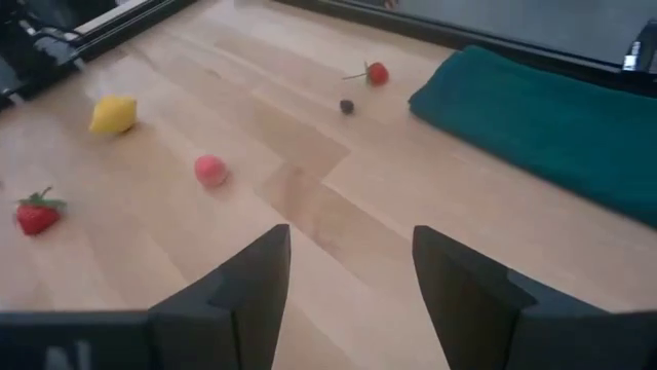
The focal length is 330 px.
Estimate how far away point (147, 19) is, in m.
0.641
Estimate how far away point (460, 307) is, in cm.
7.8
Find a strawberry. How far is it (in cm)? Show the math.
Location: (37, 211)
Opposite edges: (29, 196), (49, 225)
Size in pixels = √((49 - 29)² + (225 - 196)²) = 35 px
True size ≈ 3.5 cm
Depth = focal length · true size / size in pixels = 330 · 3.5 / 35 = 33.0 cm
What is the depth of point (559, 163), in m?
0.263
